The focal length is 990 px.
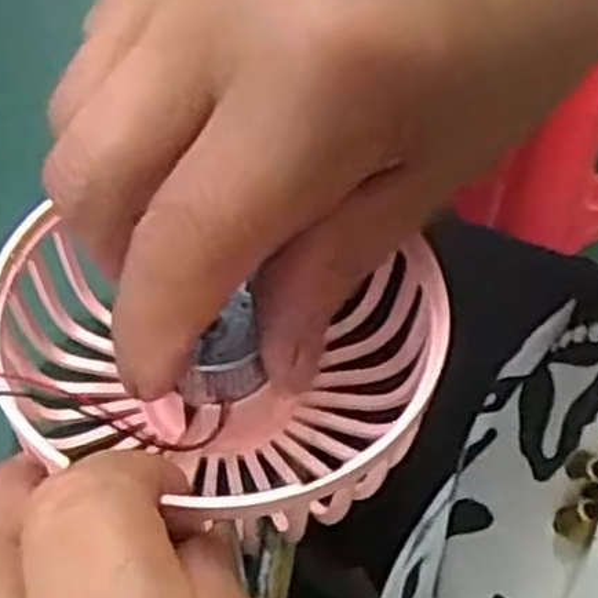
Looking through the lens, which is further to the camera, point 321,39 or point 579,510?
point 579,510

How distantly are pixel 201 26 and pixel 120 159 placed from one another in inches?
1.03

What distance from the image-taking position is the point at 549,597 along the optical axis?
0.267 m

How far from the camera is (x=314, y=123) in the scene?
160 mm

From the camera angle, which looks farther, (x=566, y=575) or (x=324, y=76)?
(x=566, y=575)

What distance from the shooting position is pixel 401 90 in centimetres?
16.2

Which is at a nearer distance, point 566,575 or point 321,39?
point 321,39

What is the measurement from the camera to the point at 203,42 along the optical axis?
0.166m

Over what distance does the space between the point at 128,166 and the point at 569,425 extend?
16.9 cm

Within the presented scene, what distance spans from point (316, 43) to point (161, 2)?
35 mm

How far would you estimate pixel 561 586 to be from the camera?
0.867 ft

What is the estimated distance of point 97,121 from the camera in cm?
17.5

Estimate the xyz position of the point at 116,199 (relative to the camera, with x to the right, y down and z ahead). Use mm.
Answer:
(-33, -18, 175)

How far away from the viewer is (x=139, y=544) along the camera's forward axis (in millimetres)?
135

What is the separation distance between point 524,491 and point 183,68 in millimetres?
181

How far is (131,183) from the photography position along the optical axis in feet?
0.570

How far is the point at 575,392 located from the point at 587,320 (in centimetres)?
2.2

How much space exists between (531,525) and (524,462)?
0.073 ft

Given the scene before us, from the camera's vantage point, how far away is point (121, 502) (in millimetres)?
140

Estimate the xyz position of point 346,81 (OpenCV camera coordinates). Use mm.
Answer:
(7, -34, 159)

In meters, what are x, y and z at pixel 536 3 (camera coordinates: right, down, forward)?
(0.040, -0.050, 0.176)
